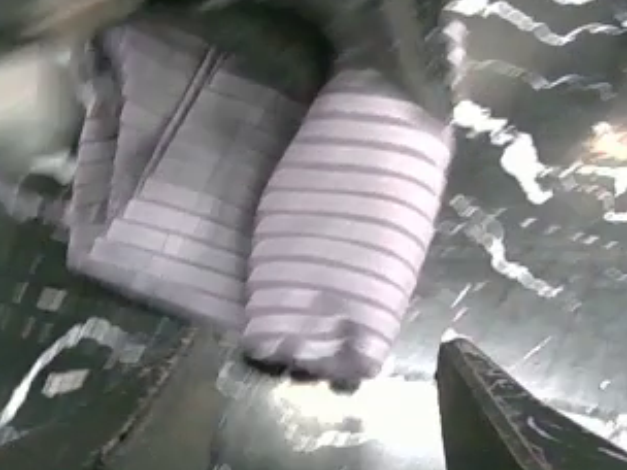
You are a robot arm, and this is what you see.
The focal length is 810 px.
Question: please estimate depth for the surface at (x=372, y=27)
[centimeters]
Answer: 17.7 cm.

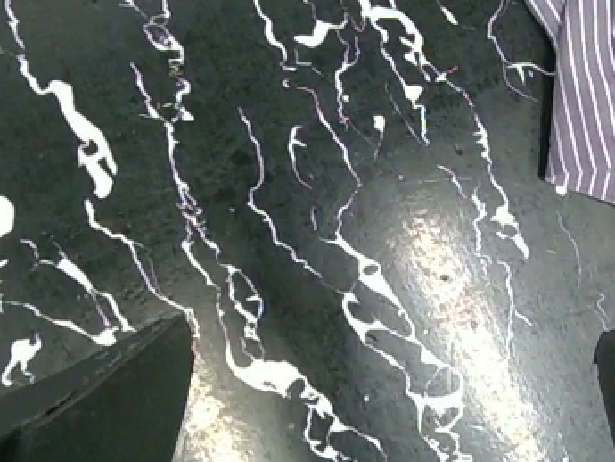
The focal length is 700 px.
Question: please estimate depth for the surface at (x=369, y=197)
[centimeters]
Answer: 31.1 cm.

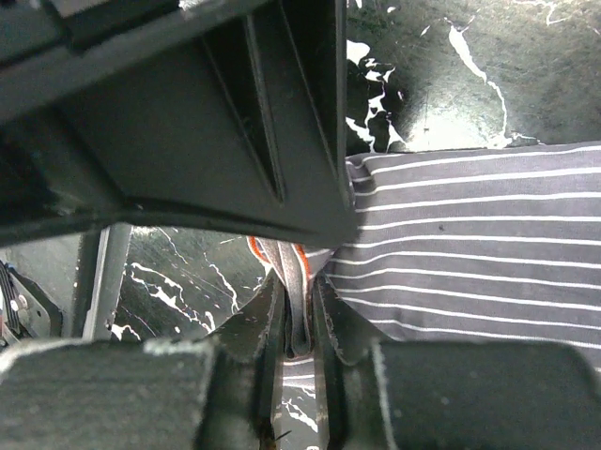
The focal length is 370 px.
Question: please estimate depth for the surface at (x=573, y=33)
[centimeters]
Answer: 10.1 cm.

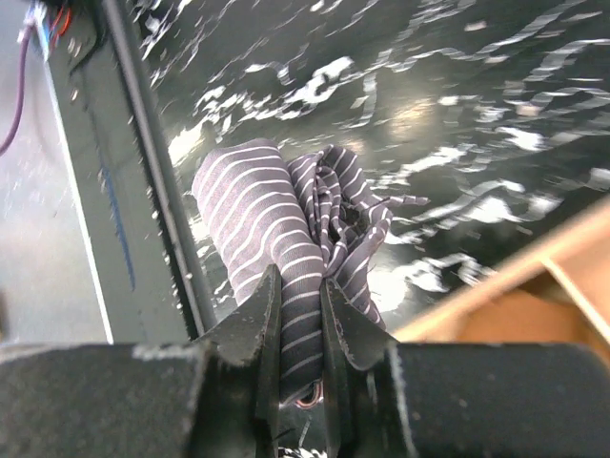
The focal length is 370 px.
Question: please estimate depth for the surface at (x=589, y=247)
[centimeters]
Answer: 21.1 cm.

